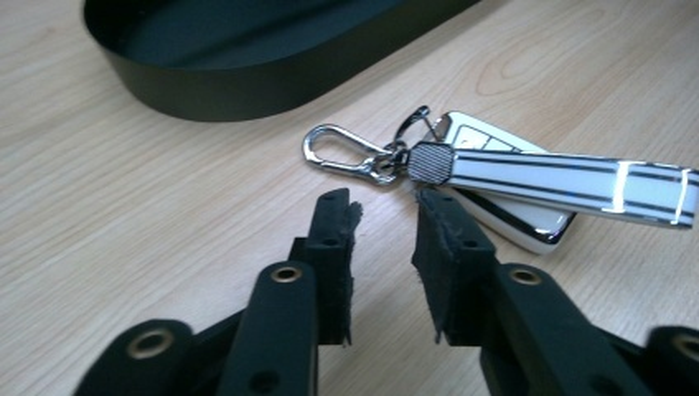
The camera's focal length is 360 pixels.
longest dimension the grey metal carabiner clip at pixel (376,169)
Answer: 1.8 in
